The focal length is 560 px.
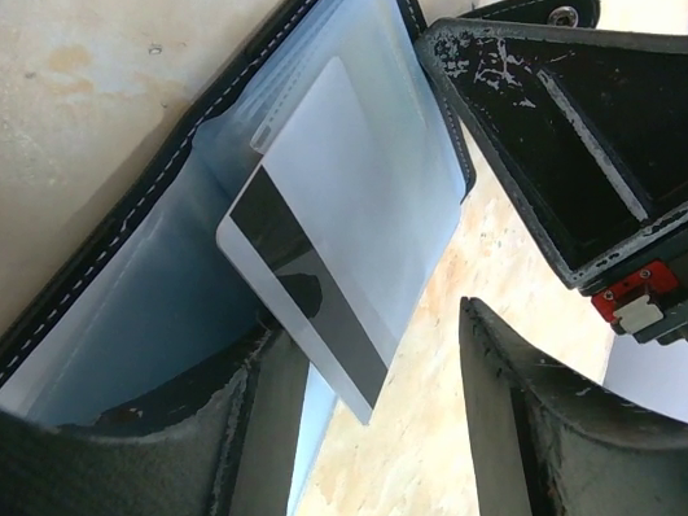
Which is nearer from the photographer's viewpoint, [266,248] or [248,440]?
[248,440]

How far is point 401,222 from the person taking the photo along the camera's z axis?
17.0 centimetres

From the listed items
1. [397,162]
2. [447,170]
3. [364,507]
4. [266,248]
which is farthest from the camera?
[364,507]

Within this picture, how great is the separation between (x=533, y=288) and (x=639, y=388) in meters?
0.387

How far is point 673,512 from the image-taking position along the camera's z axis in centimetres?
4.5

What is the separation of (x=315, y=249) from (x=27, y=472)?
3.83 inches

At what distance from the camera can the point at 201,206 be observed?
0.123m

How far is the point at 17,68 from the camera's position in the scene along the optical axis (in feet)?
0.295

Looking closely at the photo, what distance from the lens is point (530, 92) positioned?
0.466 ft

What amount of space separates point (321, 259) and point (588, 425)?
8.2 cm

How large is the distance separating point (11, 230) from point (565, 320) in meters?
0.359

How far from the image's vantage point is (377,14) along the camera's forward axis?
14.1 centimetres

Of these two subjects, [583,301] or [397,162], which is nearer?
[397,162]

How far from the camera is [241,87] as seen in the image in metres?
0.120

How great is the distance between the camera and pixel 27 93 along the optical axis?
3.62 inches

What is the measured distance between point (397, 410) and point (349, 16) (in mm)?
149

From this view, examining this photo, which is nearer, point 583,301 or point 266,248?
point 266,248

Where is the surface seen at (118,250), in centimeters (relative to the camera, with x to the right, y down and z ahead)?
(-4.3, -0.1, 11.1)

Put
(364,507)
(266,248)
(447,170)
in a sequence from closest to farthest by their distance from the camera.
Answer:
1. (266,248)
2. (447,170)
3. (364,507)

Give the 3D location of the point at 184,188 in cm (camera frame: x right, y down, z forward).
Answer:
(-3.3, -1.4, 11.8)

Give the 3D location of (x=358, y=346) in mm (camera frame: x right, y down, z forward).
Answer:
(4, 25, 159)

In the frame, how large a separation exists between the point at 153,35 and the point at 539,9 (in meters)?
0.116

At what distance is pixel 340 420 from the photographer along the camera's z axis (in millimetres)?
191
